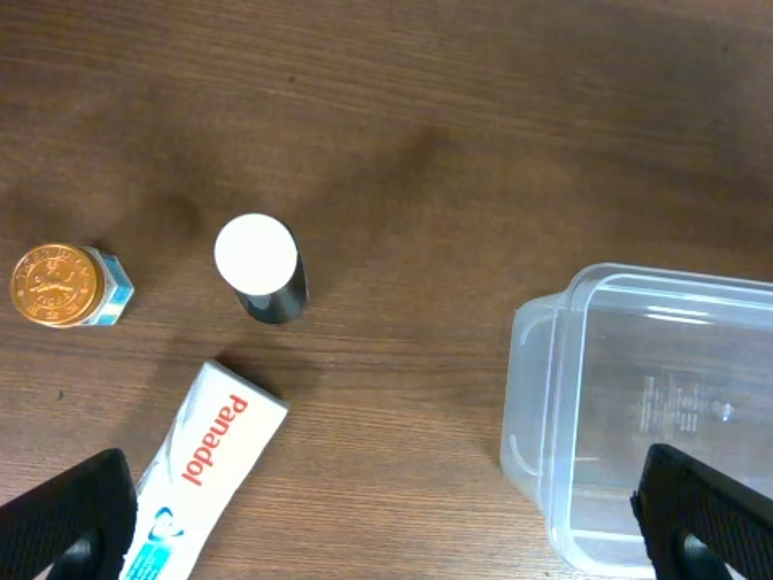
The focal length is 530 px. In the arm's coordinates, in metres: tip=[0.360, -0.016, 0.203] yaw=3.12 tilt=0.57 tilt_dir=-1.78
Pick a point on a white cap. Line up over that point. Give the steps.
White cap: pixel (258, 266)
Where the gripper would land: (344, 385)
Gap right in the picture ≈ -0.038 m
Gap up in the picture ≈ 0.052 m
Picture right, in the arm's axes = (cos(yaw), sin(yaw)) = (cos(3.12), sin(3.12)) = (-1.000, 0.022)
Picture up, in the arm's axes = (-sin(yaw), cos(yaw)) = (-0.022, -1.000)
Move = gap right * picture right + gap up * picture up = -0.038 * (-1.000, 0.022) + 0.052 * (-0.022, -1.000) = (0.037, -0.053) m
Target = tip + move = (0.360, -0.016) + (0.037, -0.053) = (0.397, -0.069) m
Length of the move = sqrt(0.037^2 + (-0.053)^2) = 0.065 m
Lined up to begin with (within 0.02 m)? 0.065 >= 0.02, so no
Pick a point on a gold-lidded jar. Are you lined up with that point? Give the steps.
Gold-lidded jar: pixel (65, 285)
Where the gripper would land: (344, 385)
Gap right in the picture ≈ -0.133 m
Gap up in the picture ≈ 0.049 m
Picture right, in the arm's axes = (cos(yaw), sin(yaw)) = (cos(3.12), sin(3.12)) = (-1.000, 0.022)
Picture up, in the arm's axes = (-sin(yaw), cos(yaw)) = (-0.022, -1.000)
Move = gap right * picture right + gap up * picture up = -0.133 * (-1.000, 0.022) + 0.049 * (-0.022, -1.000) = (0.132, -0.052) m
Target = tip + move = (0.360, -0.016) + (0.132, -0.052) = (0.492, -0.068) m
Length of the move = sqrt(0.132^2 + (-0.052)^2) = 0.142 m
Lined up (within 0.02 m)? 0.142 >= 0.02, so no
